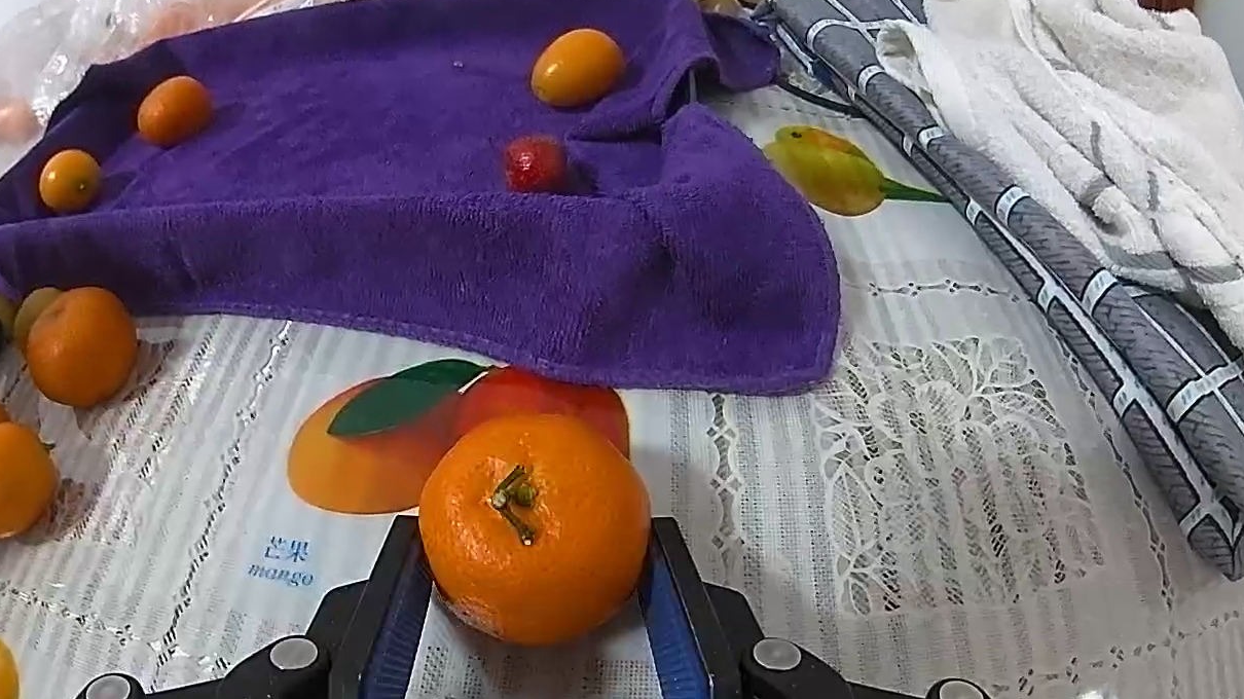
the small orange fruit near (x=531, y=510) depth value: 3.8 inches
estimated width of the small orange fruit near (x=531, y=510): 1.5 inches
